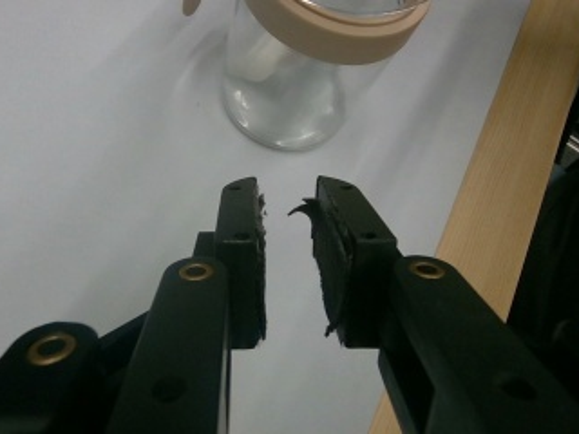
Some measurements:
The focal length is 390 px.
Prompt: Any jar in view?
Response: yes

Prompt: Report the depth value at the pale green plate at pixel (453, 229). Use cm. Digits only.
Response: pale green plate not visible

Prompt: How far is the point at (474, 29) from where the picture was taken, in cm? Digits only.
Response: 31.3

